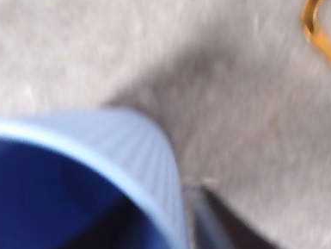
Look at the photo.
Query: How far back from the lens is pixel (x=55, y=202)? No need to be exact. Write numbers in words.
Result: One hundred seventy-six millimetres
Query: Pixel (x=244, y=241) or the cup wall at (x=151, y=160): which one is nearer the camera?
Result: Pixel (x=244, y=241)
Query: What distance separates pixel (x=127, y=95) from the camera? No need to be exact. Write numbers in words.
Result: One hundred seventy-eight millimetres
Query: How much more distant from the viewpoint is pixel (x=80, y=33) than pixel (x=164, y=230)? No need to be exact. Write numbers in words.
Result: Eighty-nine millimetres
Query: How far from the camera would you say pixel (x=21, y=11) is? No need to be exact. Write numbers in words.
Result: One hundred eighty-one millimetres
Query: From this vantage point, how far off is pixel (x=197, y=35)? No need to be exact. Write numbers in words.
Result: One hundred sixty-nine millimetres
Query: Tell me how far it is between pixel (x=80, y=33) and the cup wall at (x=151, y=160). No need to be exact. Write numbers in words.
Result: Eighty-four millimetres
